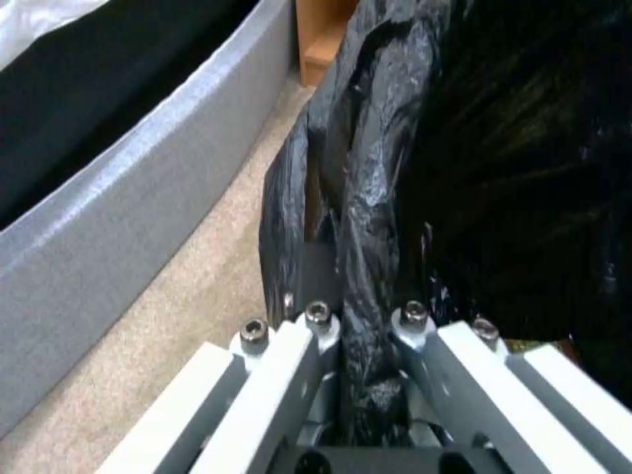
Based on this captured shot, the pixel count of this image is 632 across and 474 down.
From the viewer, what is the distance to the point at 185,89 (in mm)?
529

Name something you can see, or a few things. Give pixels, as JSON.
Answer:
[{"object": "black bag", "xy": [368, 276]}]

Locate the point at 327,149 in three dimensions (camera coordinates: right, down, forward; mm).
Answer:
(5, -26, 129)

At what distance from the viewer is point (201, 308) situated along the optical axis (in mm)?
527

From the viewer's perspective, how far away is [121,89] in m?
0.452

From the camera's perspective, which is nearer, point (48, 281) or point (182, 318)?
point (48, 281)

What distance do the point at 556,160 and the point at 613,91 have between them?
34 millimetres

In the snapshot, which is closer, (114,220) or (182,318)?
(114,220)

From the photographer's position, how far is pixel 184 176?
0.543 meters

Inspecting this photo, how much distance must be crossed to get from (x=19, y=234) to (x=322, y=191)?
442 millimetres

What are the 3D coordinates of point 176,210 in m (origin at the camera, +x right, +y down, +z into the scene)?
(-0.237, -0.033, 0.548)

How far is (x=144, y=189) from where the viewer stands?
48.3cm

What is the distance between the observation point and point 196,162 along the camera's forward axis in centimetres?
55.6

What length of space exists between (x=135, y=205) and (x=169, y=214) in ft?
0.214

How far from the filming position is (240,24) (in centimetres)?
63.6

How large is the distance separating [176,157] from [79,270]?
0.600 ft

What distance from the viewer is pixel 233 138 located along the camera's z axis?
63.3cm

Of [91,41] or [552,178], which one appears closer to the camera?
[552,178]
